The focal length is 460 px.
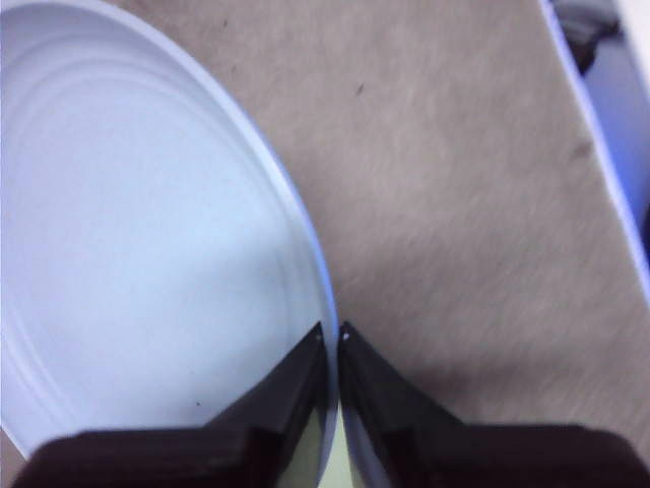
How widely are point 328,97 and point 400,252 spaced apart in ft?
0.46

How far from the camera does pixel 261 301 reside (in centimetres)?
14.8

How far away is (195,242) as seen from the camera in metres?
0.15

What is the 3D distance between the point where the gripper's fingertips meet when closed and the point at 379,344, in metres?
0.20

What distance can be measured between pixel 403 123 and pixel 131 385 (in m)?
0.23

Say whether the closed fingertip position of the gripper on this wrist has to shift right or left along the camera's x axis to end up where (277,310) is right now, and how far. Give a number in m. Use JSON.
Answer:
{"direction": "left", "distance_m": 0.018}

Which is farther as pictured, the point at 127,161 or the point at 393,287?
the point at 393,287

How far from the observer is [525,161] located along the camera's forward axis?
0.891 ft

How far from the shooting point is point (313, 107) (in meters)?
0.37

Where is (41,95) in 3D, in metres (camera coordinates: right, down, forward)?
(-0.098, -0.050, 0.155)

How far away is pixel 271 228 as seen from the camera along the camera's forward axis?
13.7 cm

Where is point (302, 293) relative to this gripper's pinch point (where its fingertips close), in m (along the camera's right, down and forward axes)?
(-0.010, -0.015, 0.015)

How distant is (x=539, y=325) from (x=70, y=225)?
235 mm

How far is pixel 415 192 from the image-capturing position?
12.20 inches

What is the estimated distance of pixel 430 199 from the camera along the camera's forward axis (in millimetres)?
303

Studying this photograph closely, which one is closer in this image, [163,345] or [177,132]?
[177,132]

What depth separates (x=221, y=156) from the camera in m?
0.14

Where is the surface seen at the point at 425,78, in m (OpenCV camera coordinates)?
(0.063, -0.113, 0.315)

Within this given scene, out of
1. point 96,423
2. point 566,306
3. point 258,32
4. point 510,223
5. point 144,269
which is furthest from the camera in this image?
point 258,32

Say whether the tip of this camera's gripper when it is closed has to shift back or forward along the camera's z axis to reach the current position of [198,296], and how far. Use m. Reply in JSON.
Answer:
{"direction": "forward", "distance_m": 0.036}

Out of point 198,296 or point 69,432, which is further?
point 69,432

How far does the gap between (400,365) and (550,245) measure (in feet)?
0.39

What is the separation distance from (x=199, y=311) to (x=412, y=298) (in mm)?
174

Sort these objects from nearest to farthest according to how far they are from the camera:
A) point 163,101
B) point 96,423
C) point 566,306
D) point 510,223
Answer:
point 163,101 → point 96,423 → point 566,306 → point 510,223

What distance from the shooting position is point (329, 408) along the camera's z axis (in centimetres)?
12.1

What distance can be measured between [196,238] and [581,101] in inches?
8.89

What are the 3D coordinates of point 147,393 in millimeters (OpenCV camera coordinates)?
(-71, 57, 179)
